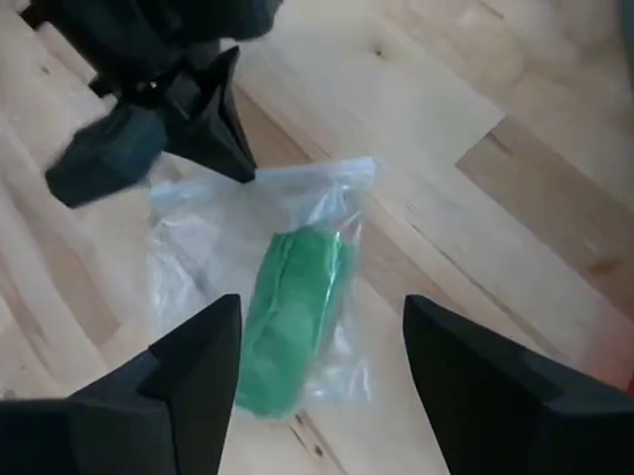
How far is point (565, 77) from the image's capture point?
0.261 meters

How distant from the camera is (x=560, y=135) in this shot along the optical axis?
0.840 ft

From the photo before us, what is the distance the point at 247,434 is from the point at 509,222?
20.3 cm

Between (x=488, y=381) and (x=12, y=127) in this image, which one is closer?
(x=488, y=381)

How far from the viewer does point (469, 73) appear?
0.894ft

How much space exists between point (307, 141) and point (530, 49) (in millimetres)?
145

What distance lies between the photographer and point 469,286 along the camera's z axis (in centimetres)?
25.3

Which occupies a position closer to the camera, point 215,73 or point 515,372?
point 515,372

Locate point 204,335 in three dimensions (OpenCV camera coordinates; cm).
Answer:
(-2.1, 1.9, 7.9)

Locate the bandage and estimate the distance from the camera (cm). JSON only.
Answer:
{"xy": [293, 317], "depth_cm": 22.9}

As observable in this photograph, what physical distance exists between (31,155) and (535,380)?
0.393 metres

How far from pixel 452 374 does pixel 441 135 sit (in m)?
0.213

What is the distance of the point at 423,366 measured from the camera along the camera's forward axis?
9.5cm

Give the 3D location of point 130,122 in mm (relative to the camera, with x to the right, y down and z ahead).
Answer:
(-75, -47, 167)

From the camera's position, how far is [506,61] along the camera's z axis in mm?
269

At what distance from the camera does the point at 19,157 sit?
13.33 inches

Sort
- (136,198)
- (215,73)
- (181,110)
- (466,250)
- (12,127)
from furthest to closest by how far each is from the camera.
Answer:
(12,127), (136,198), (466,250), (215,73), (181,110)

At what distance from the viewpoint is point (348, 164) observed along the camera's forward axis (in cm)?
27.9
